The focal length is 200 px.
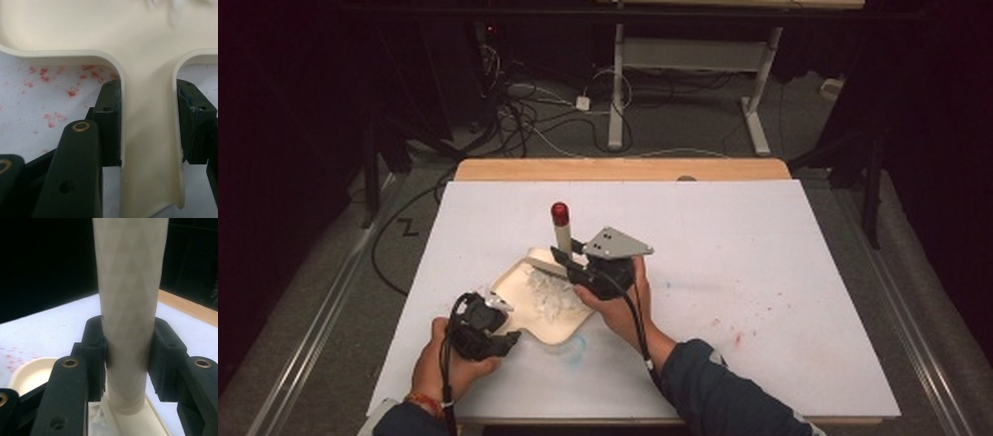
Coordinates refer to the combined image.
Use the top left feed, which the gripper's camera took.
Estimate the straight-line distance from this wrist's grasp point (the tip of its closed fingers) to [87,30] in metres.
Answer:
0.049

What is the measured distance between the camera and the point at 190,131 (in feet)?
0.241

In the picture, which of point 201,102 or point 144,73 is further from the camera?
point 144,73

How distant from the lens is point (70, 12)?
111 mm

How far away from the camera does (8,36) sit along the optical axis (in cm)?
11.1

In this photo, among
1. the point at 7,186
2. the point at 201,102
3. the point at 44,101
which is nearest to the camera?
the point at 7,186

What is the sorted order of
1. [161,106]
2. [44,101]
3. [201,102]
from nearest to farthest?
1. [201,102]
2. [161,106]
3. [44,101]

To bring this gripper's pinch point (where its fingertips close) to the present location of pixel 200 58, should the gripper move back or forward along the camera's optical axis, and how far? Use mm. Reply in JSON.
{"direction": "back", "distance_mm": 18}

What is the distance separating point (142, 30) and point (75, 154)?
0.076m

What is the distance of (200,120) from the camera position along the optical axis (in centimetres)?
6.9

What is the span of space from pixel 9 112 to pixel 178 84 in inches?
3.80

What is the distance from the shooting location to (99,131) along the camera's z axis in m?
0.075

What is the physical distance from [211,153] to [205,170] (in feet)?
0.107

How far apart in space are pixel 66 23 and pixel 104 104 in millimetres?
58

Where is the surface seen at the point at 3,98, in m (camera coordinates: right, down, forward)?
(-0.061, -0.006, 0.124)

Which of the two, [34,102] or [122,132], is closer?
[122,132]

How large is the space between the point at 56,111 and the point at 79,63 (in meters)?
0.034

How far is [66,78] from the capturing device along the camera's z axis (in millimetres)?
119

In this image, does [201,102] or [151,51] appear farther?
[151,51]

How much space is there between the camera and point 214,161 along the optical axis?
68 millimetres

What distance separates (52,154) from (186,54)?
2.72 inches

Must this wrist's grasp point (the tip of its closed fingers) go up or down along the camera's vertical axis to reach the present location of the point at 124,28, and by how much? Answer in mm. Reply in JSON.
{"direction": "up", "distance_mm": 38}

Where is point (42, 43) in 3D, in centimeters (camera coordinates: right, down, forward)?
(-3.5, -3.5, 11.1)

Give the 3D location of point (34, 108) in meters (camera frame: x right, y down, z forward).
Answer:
(-0.042, 0.000, 0.120)

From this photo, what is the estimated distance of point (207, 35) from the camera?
0.098 meters

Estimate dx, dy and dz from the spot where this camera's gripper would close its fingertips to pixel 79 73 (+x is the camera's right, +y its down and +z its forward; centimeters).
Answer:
(-3.6, -1.6, 1.3)

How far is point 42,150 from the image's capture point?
0.117 m
